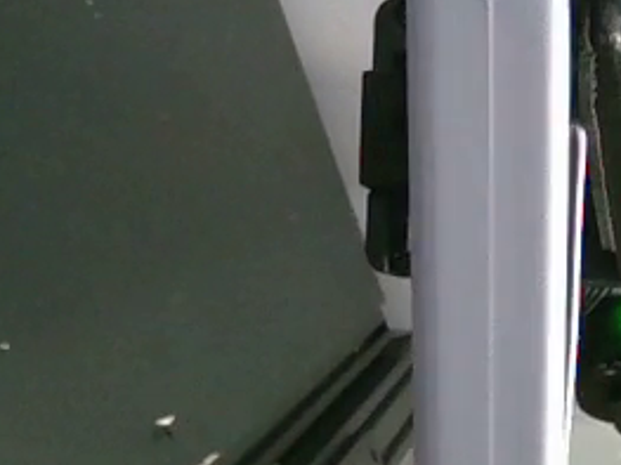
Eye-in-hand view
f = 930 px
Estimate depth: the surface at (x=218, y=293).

Roughly 0.519 m.

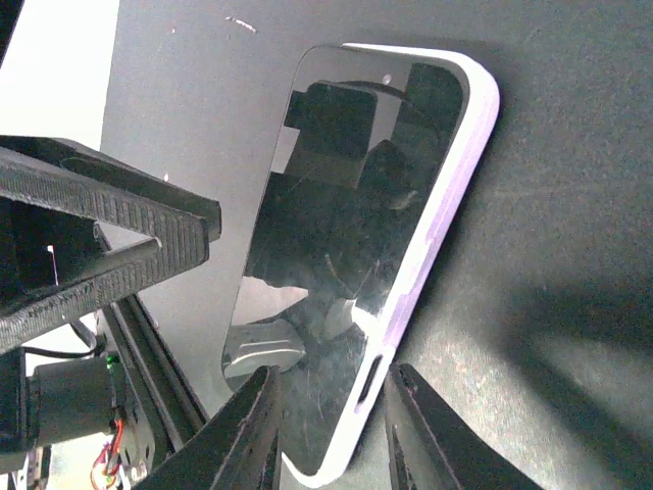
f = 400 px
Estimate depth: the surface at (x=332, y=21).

Roughly 0.162 m.

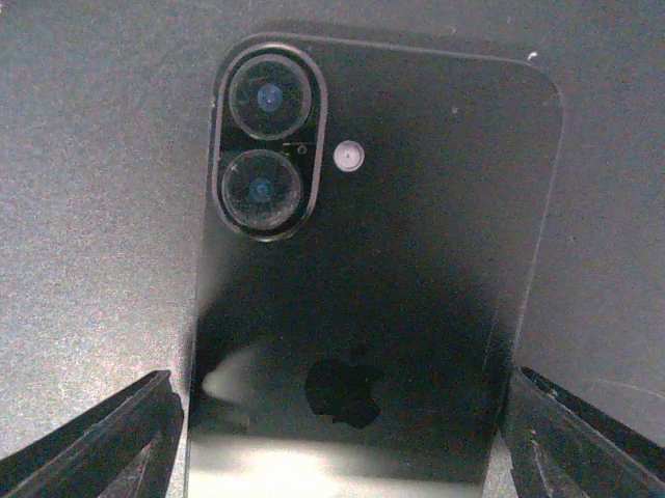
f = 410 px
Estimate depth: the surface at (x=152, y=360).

Roughly 0.100 m.

